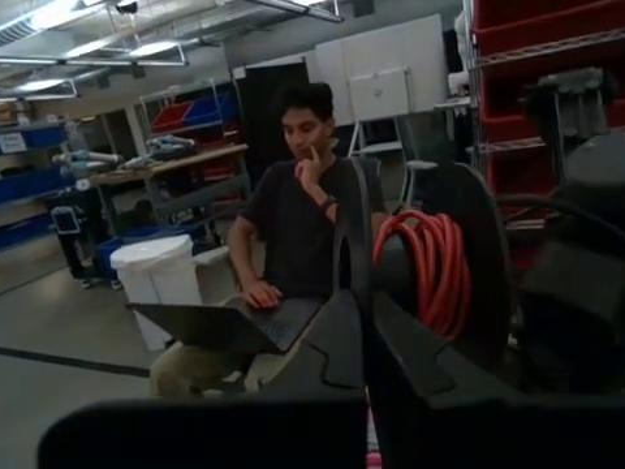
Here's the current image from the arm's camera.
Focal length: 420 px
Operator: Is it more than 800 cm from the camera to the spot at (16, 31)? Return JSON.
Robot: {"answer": false}
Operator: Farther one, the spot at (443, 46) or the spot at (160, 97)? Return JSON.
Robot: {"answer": "spot at (160, 97)"}
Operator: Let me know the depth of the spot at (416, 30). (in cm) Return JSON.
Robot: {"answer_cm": 420}
